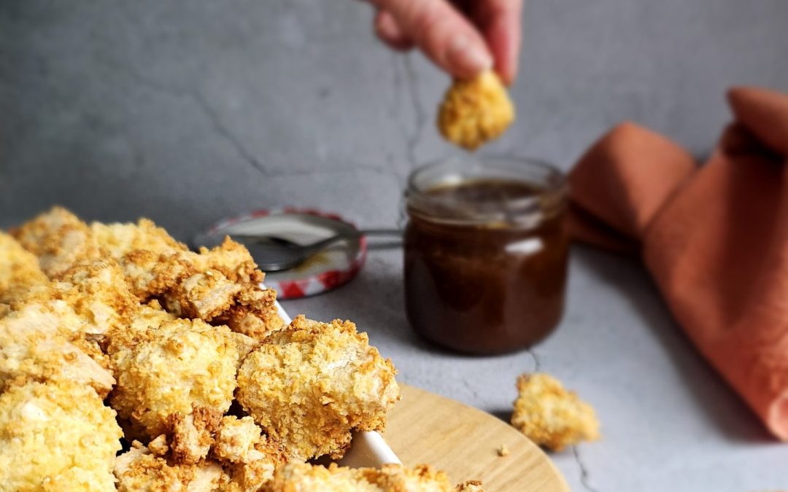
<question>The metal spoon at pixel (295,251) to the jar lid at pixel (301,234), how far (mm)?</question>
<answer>14 millimetres</answer>
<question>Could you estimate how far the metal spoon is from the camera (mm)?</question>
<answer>558 millimetres</answer>
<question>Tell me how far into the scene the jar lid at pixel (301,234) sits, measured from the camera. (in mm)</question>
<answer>569 millimetres</answer>
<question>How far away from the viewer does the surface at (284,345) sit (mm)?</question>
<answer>504 millimetres</answer>
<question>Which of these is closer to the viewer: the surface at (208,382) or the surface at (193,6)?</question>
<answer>The surface at (208,382)</answer>
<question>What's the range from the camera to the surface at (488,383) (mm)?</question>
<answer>708 millimetres</answer>
